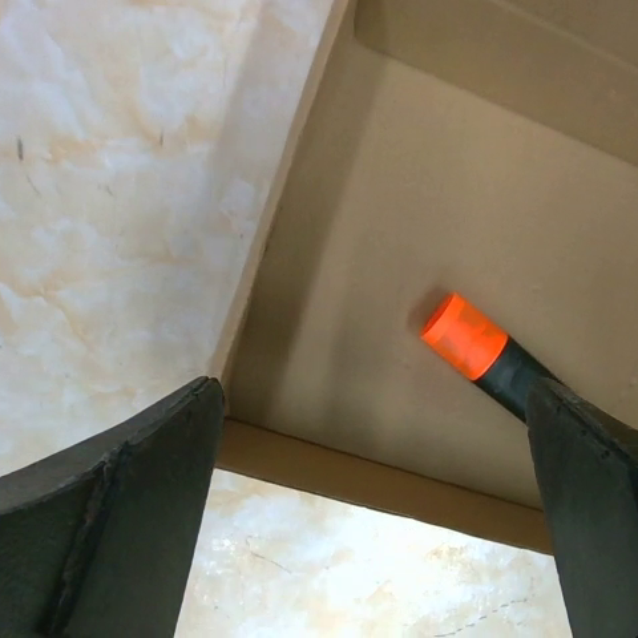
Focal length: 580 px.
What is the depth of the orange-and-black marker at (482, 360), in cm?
25.6
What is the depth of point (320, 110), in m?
0.256
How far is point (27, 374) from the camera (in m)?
0.237
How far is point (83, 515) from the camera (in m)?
0.079
